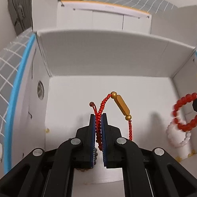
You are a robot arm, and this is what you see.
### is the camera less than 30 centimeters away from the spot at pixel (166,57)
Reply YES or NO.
YES

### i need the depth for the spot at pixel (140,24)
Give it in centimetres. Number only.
36.0

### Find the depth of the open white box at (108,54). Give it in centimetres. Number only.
21.0

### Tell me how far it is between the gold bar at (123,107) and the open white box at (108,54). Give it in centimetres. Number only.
11.7

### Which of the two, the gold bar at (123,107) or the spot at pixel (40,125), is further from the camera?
spot at pixel (40,125)

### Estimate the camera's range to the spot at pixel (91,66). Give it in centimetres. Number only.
23.7

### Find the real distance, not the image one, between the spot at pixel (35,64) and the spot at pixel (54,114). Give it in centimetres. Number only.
10.0

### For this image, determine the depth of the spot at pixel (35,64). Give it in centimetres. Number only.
16.2

